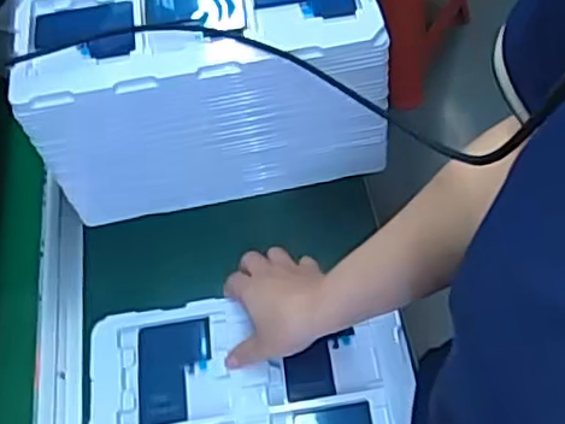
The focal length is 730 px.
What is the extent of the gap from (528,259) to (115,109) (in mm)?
424

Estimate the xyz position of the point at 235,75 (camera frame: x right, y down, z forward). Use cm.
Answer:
(-4.0, -11.5, 60.7)

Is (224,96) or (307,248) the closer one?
(224,96)

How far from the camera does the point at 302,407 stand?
64.4 cm

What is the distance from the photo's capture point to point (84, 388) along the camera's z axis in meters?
0.68

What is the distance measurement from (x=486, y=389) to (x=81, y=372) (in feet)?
1.52

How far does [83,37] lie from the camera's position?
628mm

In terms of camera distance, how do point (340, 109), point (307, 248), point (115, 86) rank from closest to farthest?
point (115, 86)
point (340, 109)
point (307, 248)

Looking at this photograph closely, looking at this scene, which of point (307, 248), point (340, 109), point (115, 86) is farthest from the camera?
point (307, 248)

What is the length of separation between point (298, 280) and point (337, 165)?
166 millimetres

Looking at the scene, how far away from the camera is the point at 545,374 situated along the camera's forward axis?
0.28 m

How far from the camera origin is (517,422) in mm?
297

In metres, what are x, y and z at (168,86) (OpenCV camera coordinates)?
(-0.095, -0.106, 0.605)

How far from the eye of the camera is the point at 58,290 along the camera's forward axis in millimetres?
716

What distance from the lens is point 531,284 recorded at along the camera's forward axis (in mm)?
281

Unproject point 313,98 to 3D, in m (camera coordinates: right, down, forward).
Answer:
(0.028, -0.102, 0.646)

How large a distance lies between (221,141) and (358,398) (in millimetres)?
257

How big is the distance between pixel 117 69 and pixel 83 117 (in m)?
0.05

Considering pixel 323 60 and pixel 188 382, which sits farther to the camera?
pixel 188 382

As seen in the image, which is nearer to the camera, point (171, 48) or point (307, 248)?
point (171, 48)

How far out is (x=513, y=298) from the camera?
29.3 centimetres

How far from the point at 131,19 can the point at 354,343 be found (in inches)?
13.66

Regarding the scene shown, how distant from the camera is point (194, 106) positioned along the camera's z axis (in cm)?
63.4
